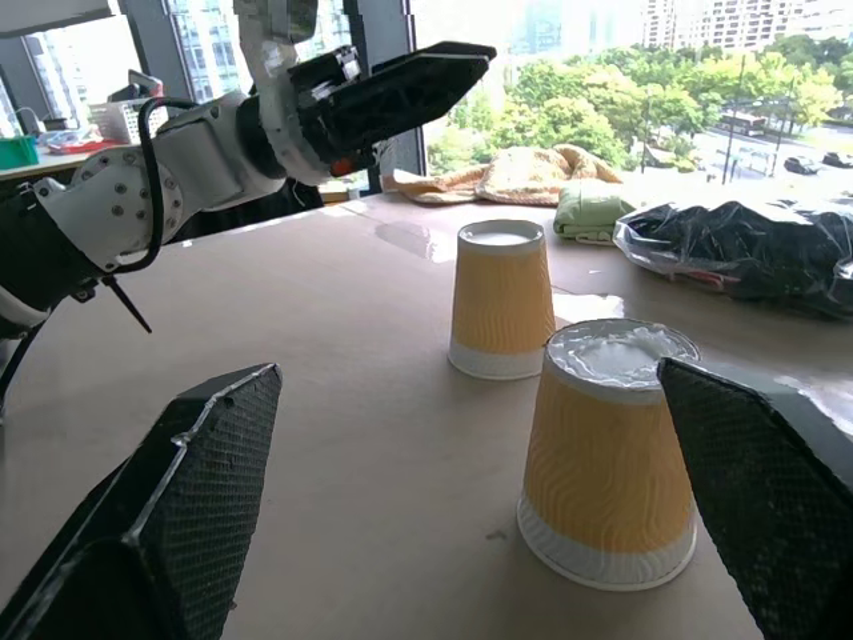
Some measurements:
width across the cup at [501, 294] = 60 mm
longest extent of the cup at [501, 294] = 100 mm
